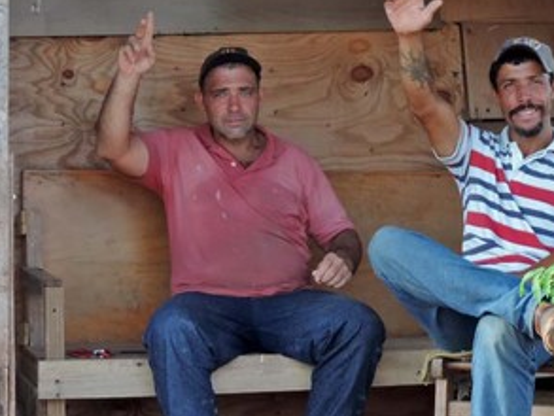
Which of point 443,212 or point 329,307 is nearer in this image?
point 329,307

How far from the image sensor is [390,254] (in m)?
5.60

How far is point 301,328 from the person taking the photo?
5.88 m

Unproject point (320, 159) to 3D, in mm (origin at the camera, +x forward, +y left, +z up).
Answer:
(6842, -192, 213)

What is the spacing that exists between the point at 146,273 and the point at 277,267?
2.13 ft

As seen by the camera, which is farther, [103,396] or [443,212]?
[443,212]

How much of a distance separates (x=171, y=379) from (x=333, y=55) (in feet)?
6.20

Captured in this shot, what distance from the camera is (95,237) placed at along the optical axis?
651 cm

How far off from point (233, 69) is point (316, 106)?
734mm

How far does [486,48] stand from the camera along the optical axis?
6956mm

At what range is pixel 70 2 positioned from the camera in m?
6.51

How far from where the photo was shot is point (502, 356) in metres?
5.20

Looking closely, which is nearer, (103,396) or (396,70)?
(103,396)

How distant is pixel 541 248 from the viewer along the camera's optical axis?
5.80m

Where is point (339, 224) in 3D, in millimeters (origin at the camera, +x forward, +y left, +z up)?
(6317, -255, -65)

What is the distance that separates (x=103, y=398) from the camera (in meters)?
5.82

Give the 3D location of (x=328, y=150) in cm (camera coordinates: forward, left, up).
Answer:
(685, -23, 26)

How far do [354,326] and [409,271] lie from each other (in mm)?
363

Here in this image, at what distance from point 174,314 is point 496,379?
4.08 feet

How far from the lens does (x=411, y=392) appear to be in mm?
6777

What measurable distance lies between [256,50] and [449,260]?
5.55 ft
